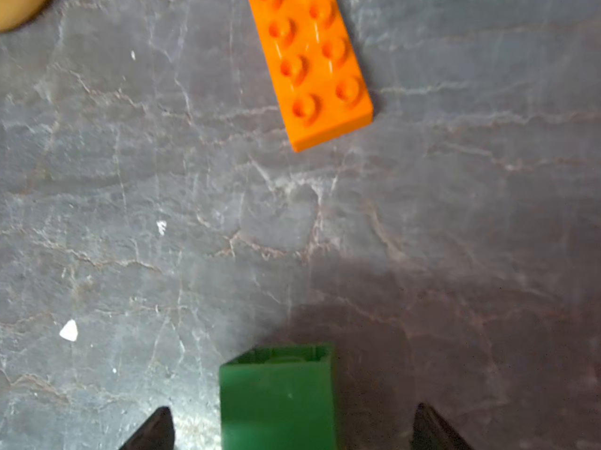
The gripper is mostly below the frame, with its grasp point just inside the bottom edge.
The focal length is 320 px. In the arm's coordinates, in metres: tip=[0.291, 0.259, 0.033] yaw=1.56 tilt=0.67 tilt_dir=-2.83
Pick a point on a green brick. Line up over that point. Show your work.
Green brick: at (280, 440)
Spot straight below the gripper: (285, 427)
Offset right in the image ≈ 0.001 m
Offset up in the image ≈ 0.001 m
Image right, in the arm's axes = (cos(yaw), sin(yaw)) = (cos(1.56), sin(1.56)) = (0.011, 1.000)
Image up, in the arm's axes = (-sin(yaw), cos(yaw)) = (-1.000, 0.011)
Move = offset right × image right + offset up × image up = 0.001 × (0.011, 1.000) + 0.001 × (-1.000, 0.011) = (-0.001, 0.001) m
Target = tip + move = (0.291, 0.259) + (-0.001, 0.001) = (0.290, 0.260) m
Distance to move = √((-0.001)² + 0.001²) = 0.001 m
Lined up before the move (within 0.02 m)? 0.001 < 0.02, so yes
